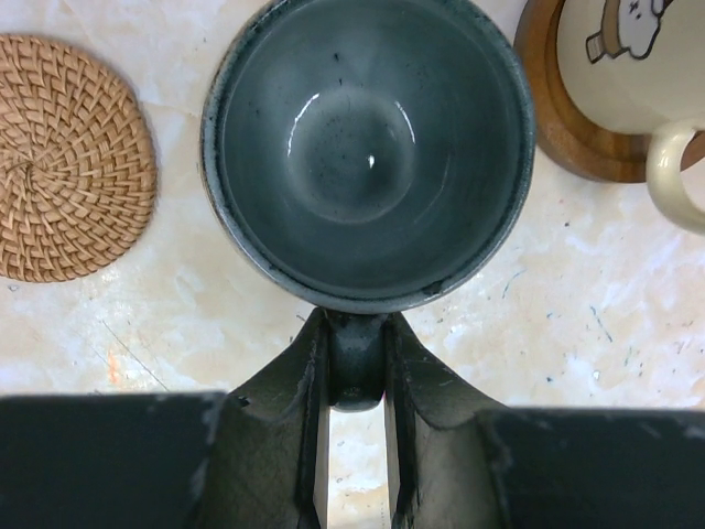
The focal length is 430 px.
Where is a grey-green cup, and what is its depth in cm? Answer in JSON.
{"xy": [368, 131], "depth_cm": 12.6}
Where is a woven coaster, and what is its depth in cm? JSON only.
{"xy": [77, 154], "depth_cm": 17.5}
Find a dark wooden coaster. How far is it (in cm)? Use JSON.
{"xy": [596, 153], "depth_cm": 19.1}
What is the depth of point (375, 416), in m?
0.218
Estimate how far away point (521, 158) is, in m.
0.109
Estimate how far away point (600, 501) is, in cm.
2.9
